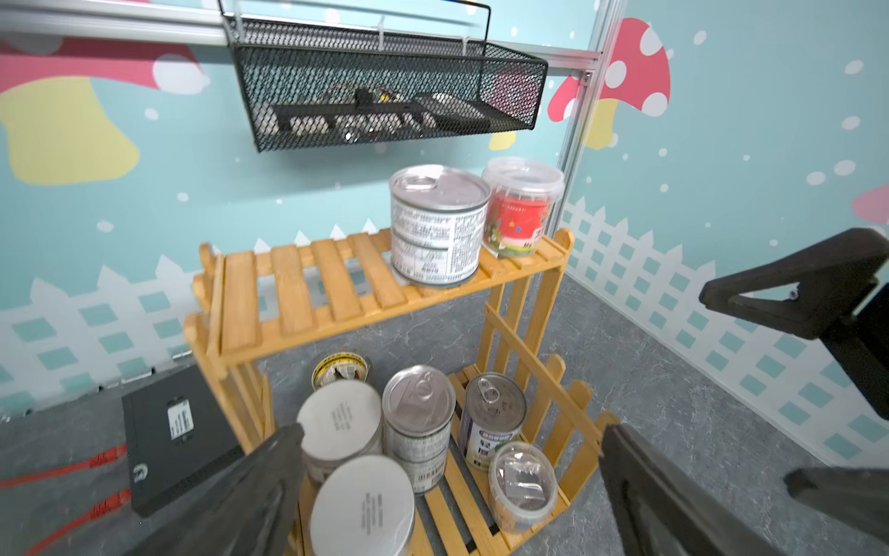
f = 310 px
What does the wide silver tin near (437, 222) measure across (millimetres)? approximately 67 mm
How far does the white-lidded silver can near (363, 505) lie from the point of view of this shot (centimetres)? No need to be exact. approximately 26 cm
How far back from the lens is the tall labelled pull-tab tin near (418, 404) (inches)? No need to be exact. approximately 12 in
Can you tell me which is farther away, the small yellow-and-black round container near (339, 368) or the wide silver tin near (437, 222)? the small yellow-and-black round container
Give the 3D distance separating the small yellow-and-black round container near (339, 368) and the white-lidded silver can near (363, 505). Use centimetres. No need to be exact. approximately 26 cm
